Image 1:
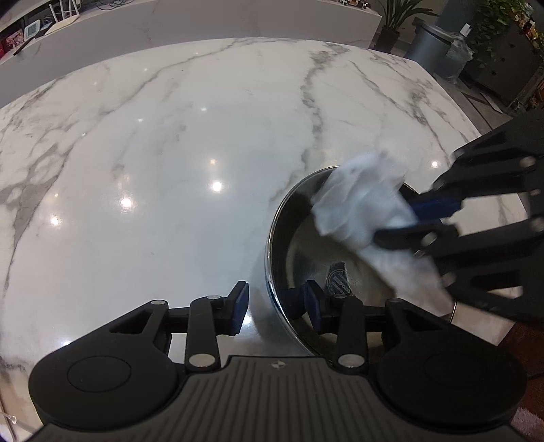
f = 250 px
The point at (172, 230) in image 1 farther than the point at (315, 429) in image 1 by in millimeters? 154 mm
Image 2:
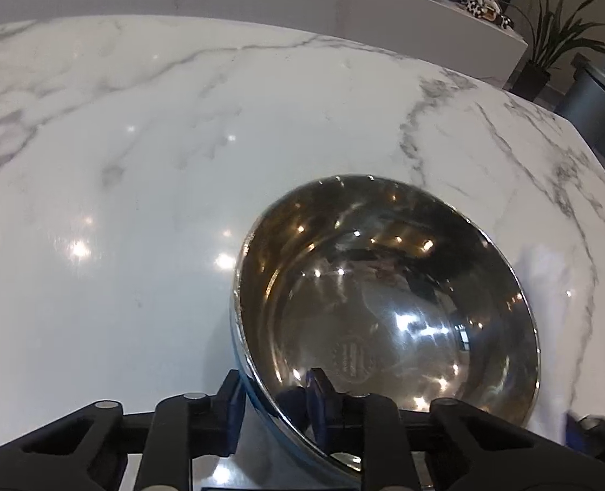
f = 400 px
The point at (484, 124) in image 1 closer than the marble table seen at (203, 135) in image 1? no
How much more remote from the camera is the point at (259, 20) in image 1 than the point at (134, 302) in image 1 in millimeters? 825 mm
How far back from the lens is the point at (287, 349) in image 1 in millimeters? 166 mm
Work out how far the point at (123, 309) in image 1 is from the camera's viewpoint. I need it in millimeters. 156 mm
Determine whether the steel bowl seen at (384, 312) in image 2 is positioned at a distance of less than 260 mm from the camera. yes
